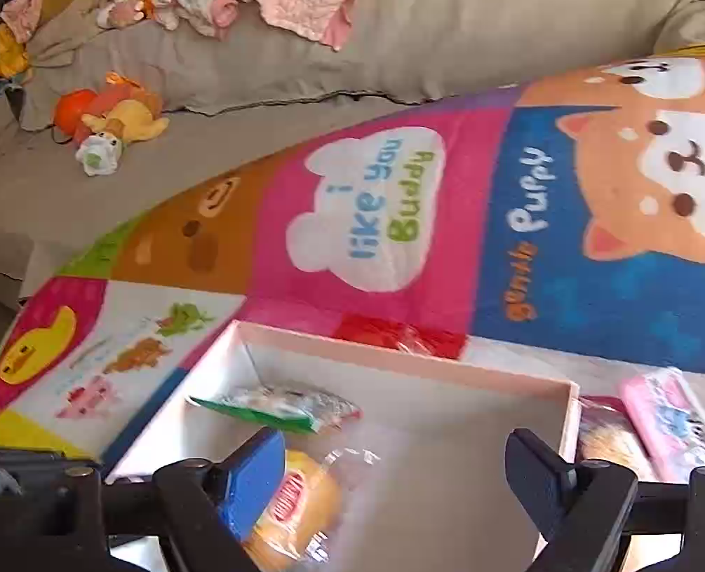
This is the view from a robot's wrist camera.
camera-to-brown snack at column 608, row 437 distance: 9.7 in
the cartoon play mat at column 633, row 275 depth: 12.0 in
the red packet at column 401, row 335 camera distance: 14.8 in
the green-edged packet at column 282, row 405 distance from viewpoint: 10.8 in
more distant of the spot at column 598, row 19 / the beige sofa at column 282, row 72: the beige sofa at column 282, row 72
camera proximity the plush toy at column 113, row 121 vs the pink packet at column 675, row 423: the pink packet
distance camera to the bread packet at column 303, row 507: 9.4 in
